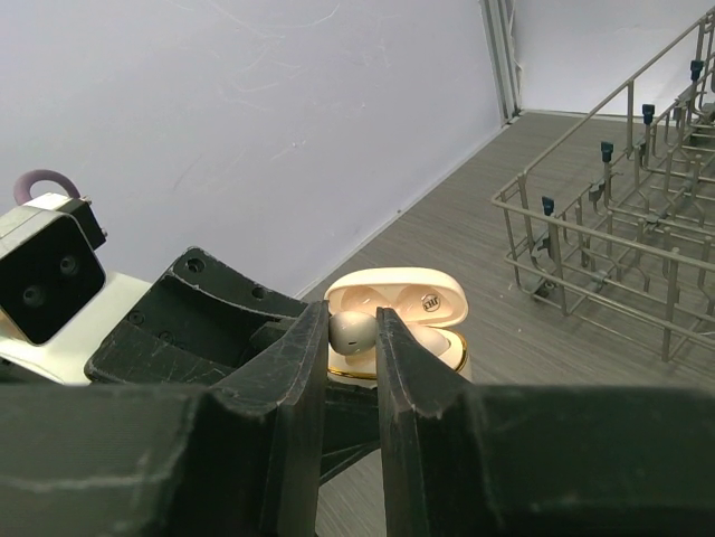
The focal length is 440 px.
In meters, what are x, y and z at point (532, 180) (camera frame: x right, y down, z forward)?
(0.258, -0.130, 0.649)

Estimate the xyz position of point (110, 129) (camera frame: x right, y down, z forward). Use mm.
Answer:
(-288, -160, 501)

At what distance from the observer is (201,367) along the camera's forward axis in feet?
0.551

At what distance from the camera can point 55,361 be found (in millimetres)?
167

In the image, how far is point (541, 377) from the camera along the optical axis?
423 millimetres

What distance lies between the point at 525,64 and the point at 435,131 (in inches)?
8.53

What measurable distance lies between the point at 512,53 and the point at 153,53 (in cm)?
61.6

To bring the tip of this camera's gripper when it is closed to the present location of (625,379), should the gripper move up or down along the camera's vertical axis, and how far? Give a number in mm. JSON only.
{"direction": "down", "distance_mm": 83}

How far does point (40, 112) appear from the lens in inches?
18.08

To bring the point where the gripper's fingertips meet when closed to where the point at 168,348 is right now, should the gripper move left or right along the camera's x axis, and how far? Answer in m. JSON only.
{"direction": "left", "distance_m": 0.071}

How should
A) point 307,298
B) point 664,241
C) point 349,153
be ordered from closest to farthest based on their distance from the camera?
point 664,241
point 307,298
point 349,153

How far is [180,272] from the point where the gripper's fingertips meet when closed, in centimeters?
8.9

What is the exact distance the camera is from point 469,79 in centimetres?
79.0

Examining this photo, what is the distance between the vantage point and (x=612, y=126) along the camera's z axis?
2.203 ft

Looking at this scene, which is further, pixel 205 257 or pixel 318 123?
pixel 318 123

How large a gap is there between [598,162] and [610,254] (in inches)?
7.91

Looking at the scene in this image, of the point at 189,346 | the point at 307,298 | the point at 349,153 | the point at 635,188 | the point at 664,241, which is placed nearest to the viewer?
the point at 189,346

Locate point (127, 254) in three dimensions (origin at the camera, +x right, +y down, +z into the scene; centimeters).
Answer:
(-29.9, -1.7, 56.3)

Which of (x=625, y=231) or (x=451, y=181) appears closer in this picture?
(x=625, y=231)

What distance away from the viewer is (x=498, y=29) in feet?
2.496

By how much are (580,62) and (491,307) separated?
49.2 centimetres

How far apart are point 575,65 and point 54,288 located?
2.696ft

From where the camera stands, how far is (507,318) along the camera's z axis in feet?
1.603

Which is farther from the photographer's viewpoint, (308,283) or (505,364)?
(308,283)

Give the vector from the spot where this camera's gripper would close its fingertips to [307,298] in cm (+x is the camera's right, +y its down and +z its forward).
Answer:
(-7.3, 2.6, 49.6)

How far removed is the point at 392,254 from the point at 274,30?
340 mm

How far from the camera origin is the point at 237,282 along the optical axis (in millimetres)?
200
